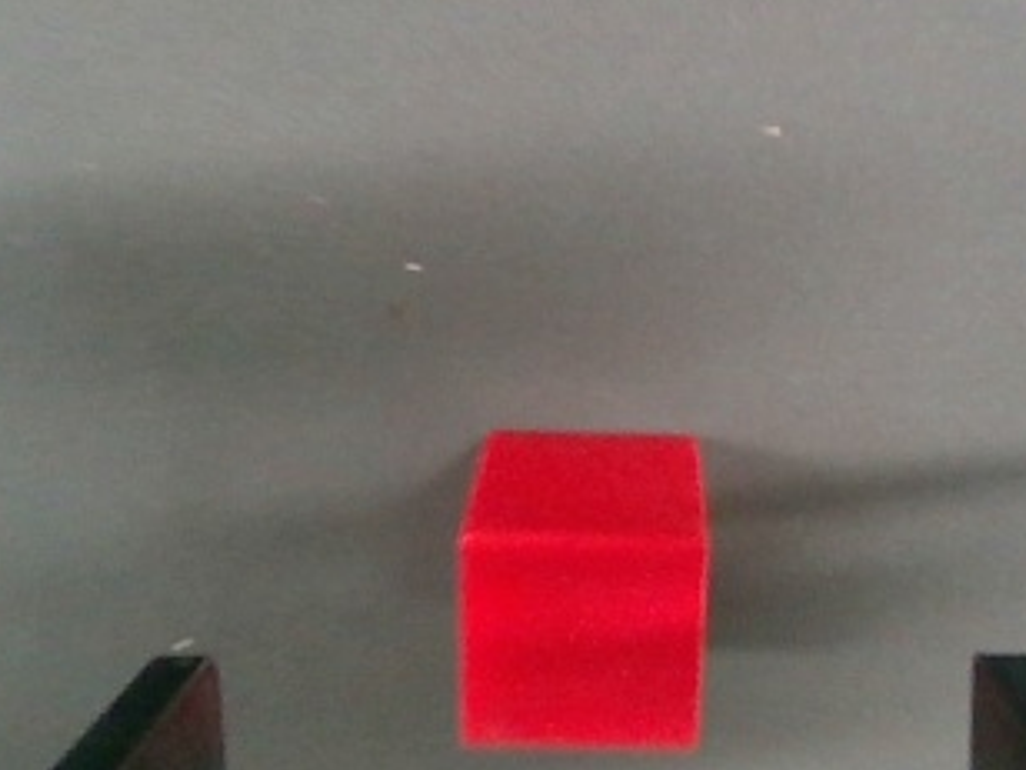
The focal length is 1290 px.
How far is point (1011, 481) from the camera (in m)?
0.22
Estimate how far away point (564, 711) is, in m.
0.18
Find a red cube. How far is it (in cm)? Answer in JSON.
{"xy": [584, 535], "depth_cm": 17.5}
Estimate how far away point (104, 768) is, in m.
0.12
